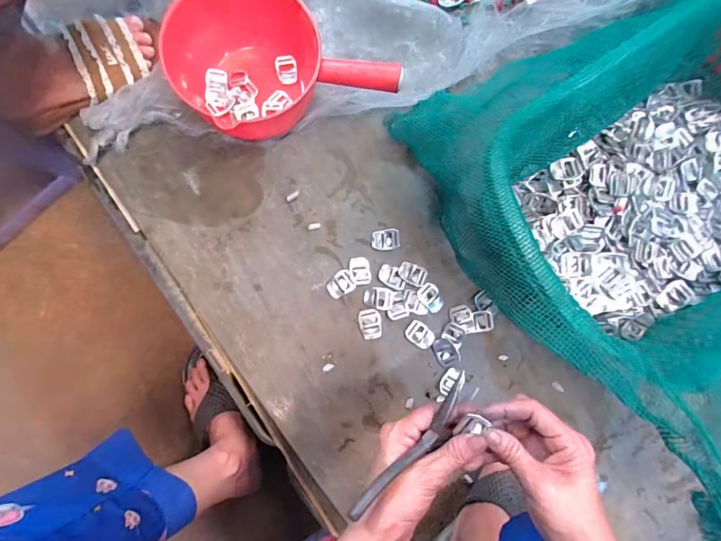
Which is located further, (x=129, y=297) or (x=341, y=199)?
(x=129, y=297)

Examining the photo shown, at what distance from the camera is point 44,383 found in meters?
0.617

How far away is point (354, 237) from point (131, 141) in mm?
335

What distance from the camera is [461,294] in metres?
0.522

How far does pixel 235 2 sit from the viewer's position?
45.6 cm

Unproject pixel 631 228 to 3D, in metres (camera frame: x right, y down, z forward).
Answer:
(0.331, -0.052, 0.458)

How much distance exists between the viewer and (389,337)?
1.669ft

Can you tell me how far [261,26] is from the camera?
486 mm

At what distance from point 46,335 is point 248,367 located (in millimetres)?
395

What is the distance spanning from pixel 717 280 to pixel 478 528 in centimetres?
40.8

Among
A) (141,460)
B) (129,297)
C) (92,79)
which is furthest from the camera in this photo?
(129,297)

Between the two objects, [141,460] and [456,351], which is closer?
[141,460]

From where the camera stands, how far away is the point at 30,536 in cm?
29.0

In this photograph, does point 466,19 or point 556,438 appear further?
point 466,19

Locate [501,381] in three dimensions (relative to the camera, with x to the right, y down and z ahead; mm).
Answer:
(195, 153, 518)

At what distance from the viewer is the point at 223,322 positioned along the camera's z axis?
0.501 m

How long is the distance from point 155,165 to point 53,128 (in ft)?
0.489

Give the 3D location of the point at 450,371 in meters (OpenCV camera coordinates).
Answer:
(0.123, 0.138, 0.511)

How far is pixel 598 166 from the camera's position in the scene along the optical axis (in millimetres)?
465

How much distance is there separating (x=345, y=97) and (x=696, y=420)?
0.534 m

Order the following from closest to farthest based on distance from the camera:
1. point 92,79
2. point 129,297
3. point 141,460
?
1. point 141,460
2. point 92,79
3. point 129,297

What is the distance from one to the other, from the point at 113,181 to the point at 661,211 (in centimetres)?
72.3

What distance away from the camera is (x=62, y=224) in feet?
2.087
